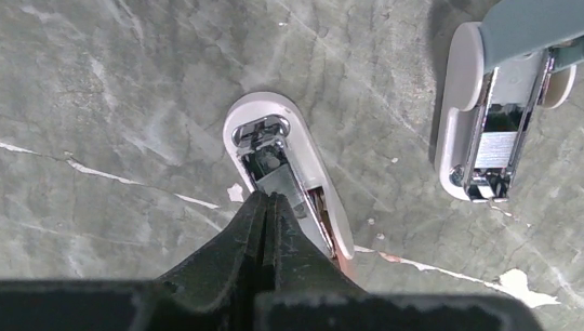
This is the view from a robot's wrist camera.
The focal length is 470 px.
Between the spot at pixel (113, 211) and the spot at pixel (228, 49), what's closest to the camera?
the spot at pixel (228, 49)
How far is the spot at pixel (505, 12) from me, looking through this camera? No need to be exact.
113 millimeters
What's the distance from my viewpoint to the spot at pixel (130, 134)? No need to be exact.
165 millimeters
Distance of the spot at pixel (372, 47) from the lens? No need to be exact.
148 millimeters
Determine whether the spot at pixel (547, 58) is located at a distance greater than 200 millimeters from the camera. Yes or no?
no
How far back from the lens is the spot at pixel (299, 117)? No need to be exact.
158 millimeters
